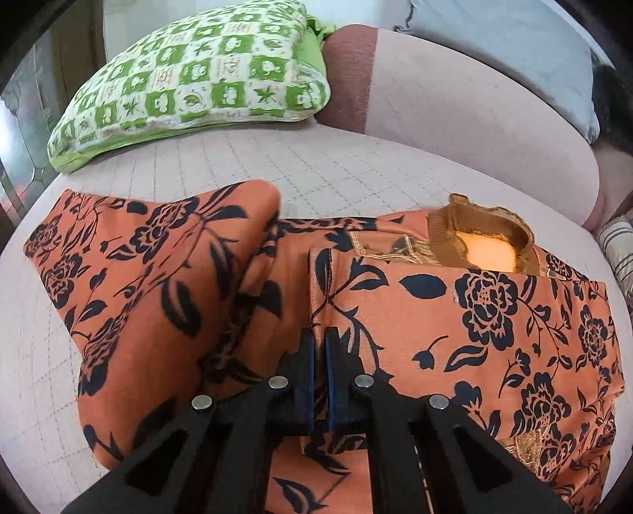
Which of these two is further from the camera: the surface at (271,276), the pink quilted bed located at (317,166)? the pink quilted bed located at (317,166)
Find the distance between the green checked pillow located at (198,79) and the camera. 21.6 centimeters
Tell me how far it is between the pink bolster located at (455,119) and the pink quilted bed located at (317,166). 24.2 centimeters
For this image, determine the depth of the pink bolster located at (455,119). 27.2 centimeters
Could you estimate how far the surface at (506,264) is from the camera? 17.4 centimeters
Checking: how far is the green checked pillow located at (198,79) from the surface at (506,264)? 40.5 centimeters
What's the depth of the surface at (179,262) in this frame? 10.2 centimeters
